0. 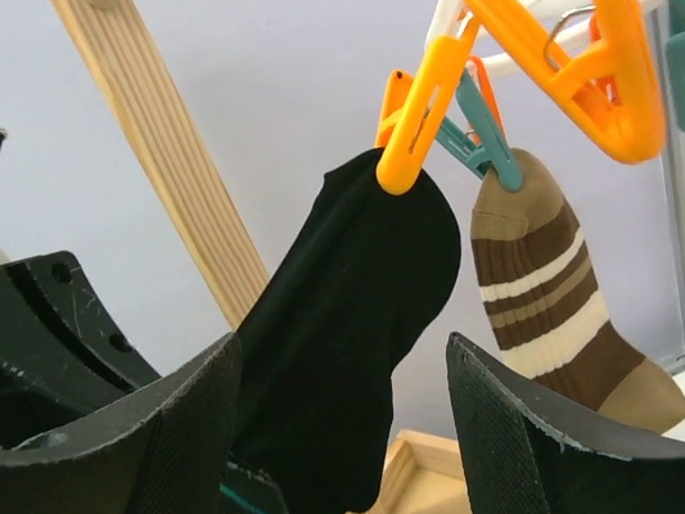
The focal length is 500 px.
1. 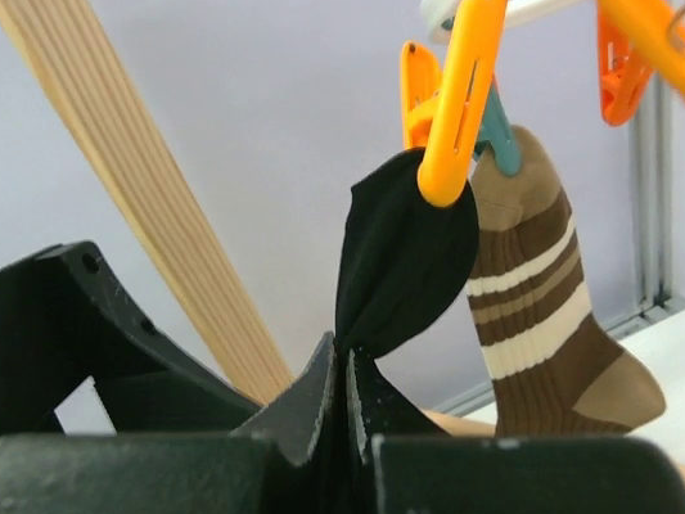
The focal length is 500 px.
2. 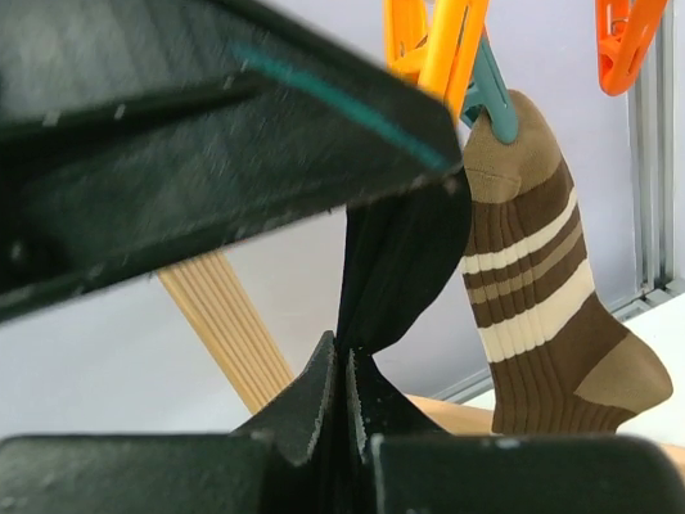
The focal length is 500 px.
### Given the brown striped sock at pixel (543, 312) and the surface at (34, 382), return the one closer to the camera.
The brown striped sock at pixel (543, 312)

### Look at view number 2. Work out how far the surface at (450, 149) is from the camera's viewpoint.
Around 8.9 centimeters

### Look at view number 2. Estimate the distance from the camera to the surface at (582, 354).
Around 25.6 centimeters

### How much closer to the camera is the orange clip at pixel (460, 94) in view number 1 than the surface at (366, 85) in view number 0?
36.3 centimeters

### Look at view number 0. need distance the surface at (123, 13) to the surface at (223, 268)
Around 18.3 centimeters

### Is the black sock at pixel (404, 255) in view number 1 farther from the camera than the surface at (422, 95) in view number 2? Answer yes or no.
Yes

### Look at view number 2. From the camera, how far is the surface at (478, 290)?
Around 23.2 centimeters

